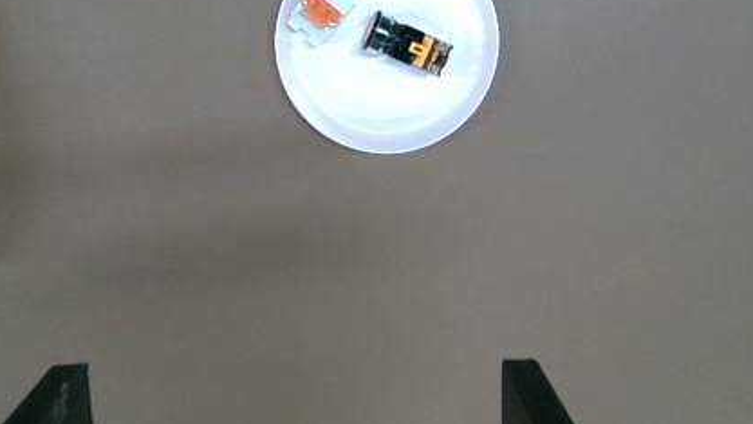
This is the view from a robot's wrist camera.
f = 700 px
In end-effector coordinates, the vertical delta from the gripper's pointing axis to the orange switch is 10.1 cm up.
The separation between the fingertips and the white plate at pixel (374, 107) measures 44.5 cm.
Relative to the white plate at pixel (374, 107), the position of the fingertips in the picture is lower.
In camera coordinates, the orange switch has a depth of 56.6 cm.
